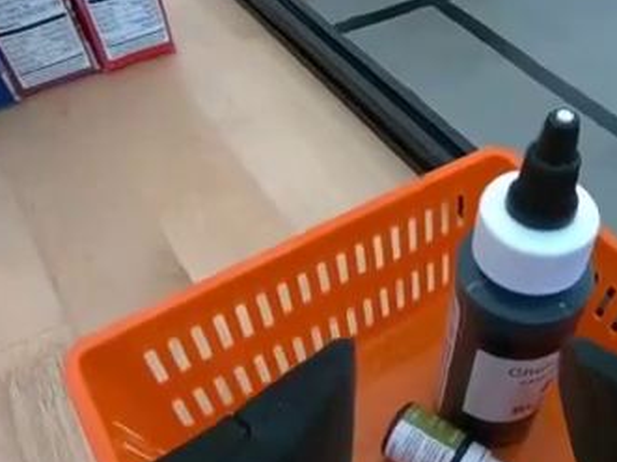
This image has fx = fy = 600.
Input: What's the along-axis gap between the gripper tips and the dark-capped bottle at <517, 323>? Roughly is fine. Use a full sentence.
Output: For the fingertips to be even with the dark-capped bottle at <517, 323>, the arm must advance 30 millimeters.
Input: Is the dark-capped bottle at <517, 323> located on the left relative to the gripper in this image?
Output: No
